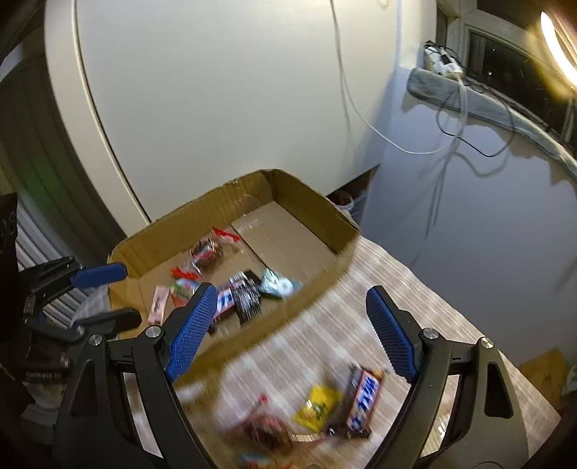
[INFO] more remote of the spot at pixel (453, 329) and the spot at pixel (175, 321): spot at pixel (453, 329)
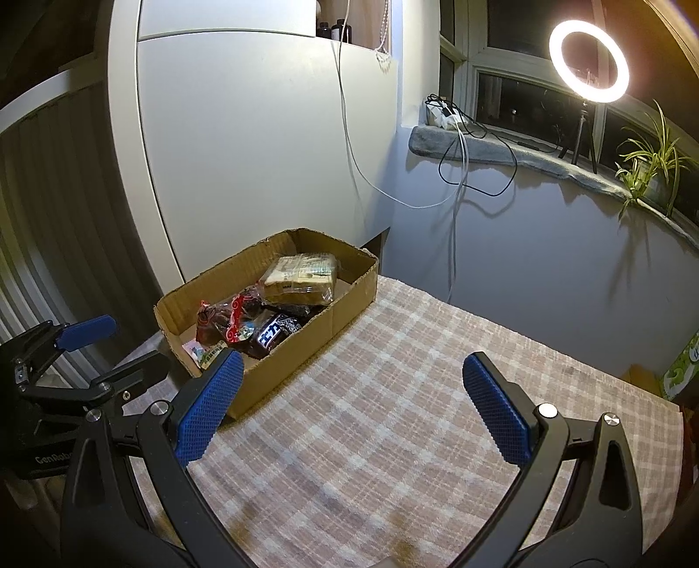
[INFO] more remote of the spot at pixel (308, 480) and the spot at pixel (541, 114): spot at pixel (541, 114)
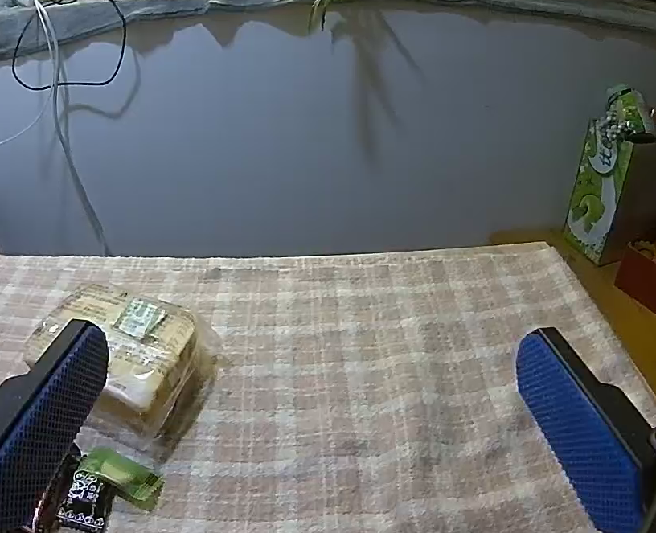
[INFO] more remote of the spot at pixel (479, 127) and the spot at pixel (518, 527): spot at pixel (479, 127)
